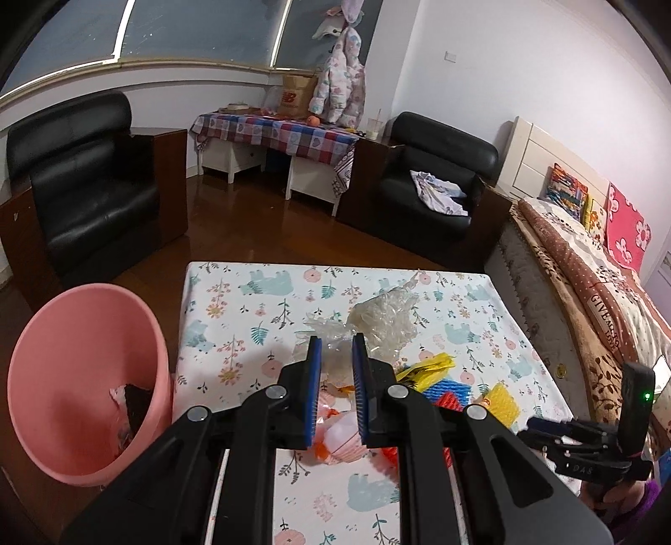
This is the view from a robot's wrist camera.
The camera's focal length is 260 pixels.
The distance between the lens and the point at (362, 101) is one hundred fifty-six centimetres.
Straight-line distance, the point at (348, 402) to the point at (251, 325): thirteen centimetres.
From the point at (336, 490) to the point at (442, 328) it is twenty-five centimetres.
Between the point at (488, 99) and the point at (251, 325), the nearer to the camera turns out to be the point at (251, 325).
The point at (242, 250) has a depth from the camera of one hundred eighteen centimetres.
The camera is separated from the point at (348, 402) by twenty-three centimetres.
The distance separating the point at (242, 250) and the point at (362, 101) is roughly one hundred thirty-six centimetres.
